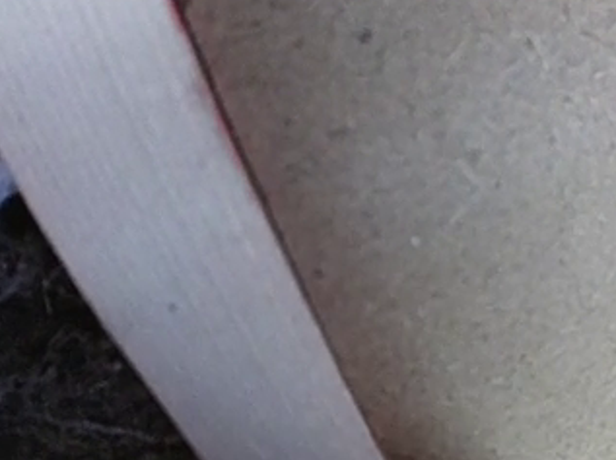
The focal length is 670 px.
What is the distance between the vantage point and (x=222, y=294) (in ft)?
0.187

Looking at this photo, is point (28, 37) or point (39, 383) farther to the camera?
point (39, 383)

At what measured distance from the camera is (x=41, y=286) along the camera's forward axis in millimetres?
70

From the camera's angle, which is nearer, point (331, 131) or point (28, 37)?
point (28, 37)

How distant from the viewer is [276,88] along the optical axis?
2.45 inches

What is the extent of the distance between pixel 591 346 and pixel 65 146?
0.236 ft

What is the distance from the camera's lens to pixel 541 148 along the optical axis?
2.81 inches

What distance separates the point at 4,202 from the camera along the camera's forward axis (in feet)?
0.212

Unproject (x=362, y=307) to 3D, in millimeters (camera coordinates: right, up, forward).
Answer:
(6, -9, 75)

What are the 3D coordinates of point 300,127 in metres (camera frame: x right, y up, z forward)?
(-0.001, 0.010, 0.065)

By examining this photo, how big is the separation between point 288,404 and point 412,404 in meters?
0.024

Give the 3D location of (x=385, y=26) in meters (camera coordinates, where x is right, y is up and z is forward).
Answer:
(0.007, 0.020, 0.062)

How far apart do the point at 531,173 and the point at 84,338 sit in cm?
5.5

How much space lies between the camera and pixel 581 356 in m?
0.086

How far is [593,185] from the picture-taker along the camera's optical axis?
0.246 feet

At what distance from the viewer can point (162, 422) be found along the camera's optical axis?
0.082 m

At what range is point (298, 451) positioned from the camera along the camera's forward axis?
0.067m

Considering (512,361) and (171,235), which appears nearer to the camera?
(171,235)
